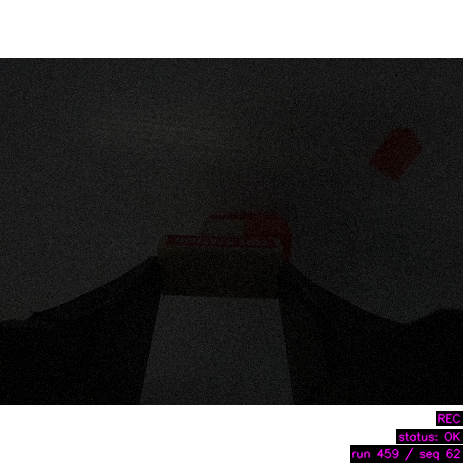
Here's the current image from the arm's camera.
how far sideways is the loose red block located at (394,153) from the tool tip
Right: 0.115 m
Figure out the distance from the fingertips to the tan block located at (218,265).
0.012 m
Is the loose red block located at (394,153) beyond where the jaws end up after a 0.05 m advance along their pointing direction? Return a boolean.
True
